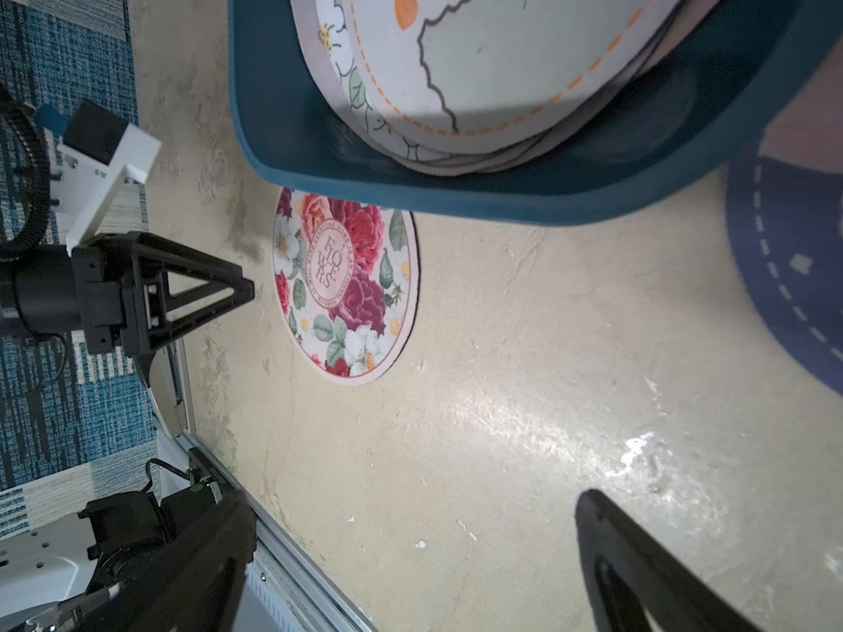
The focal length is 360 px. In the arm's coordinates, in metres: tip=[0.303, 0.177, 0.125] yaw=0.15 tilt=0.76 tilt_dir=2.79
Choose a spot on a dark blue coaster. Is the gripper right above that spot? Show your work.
Dark blue coaster: pixel (819, 284)
Where the gripper would land: (560, 397)
Gap right in the image: about 0.083 m
Gap up in the image: about 0.057 m
Image right, in the arm's axes = (cos(yaw), sin(yaw)) = (cos(0.15), sin(0.15)) = (0.989, 0.149)
Image up, in the arm's axes = (-sin(yaw), cos(yaw)) = (-0.149, 0.989)
Move = gap right * image right + gap up * image up = 0.083 * (0.989, 0.149) + 0.057 * (-0.149, 0.989) = (0.074, 0.069) m
Target = tip + move = (0.303, 0.177) + (0.074, 0.069) = (0.377, 0.246) m
Length of the move = sqrt(0.074^2 + 0.069^2) = 0.101 m
Lined up (within 0.02 m)? 0.101 >= 0.02, so no
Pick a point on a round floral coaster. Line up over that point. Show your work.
Round floral coaster: pixel (347, 290)
Where the gripper would land: (560, 397)
Gap right in the image: about -0.166 m
Gap up in the image: about 0.043 m
Image right, in the arm's axes = (cos(yaw), sin(yaw)) = (cos(0.15), sin(0.15)) = (0.989, 0.149)
Image up, in the arm's axes = (-sin(yaw), cos(yaw)) = (-0.149, 0.989)
Move = gap right * image right + gap up * image up = -0.166 * (0.989, 0.149) + 0.043 * (-0.149, 0.989) = (-0.171, 0.018) m
Target = tip + move = (0.303, 0.177) + (-0.171, 0.018) = (0.132, 0.195) m
Length of the move = sqrt((-0.171)^2 + 0.018^2) = 0.172 m
Lined up already (within 0.02 m)? 0.172 >= 0.02, so no
